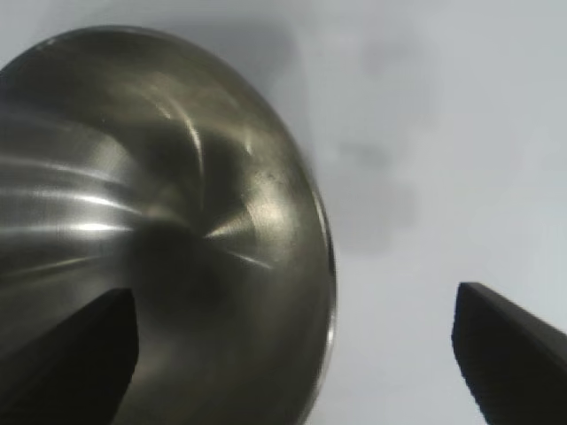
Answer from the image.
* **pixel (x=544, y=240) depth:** 219mm.
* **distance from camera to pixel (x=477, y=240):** 224mm.
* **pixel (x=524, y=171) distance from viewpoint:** 224mm.
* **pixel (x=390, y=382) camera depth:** 230mm.
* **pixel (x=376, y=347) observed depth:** 233mm.
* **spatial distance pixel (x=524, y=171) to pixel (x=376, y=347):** 114mm.
